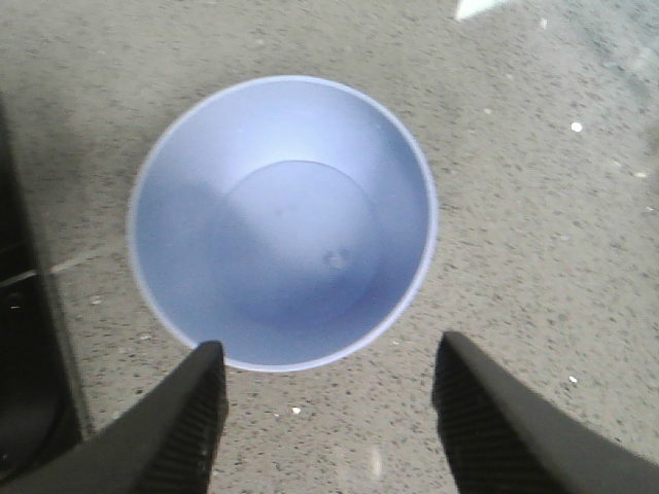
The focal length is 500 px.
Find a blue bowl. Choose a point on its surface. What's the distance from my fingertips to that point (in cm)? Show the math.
Where the fingertips would meet: pixel (336, 373), depth ≈ 11.7 cm
Blue bowl: pixel (282, 216), depth ≈ 31.9 cm
Ahead = object depth - fingertip depth = 31.9 - 11.7 = 20.2 cm
Right of the fingertips ≈ -3.3 cm
Down from the fingertips ≈ -4.4 cm
Total distance = √(ahead² + right² + down²) = √(20.2² + (-3.3)² + (-4.4)²) = 20.9 cm
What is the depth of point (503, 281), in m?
0.305
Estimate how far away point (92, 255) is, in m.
0.320
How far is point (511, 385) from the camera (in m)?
0.089
